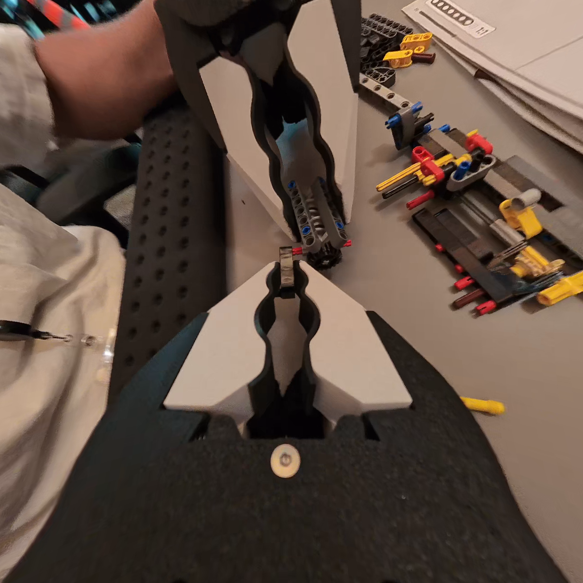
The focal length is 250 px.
The extra depth of the surface at (112, 119) over the surface at (203, 30) is 154 millimetres.
Going straight from the surface at (262, 42) to the surface at (203, 30) covers 31 millimetres.
The depth of the surface at (556, 478) is 104 millimetres.
Comparing how far the surface at (63, 82) and the surface at (262, 42) are from the camera, the nearer is the surface at (262, 42).
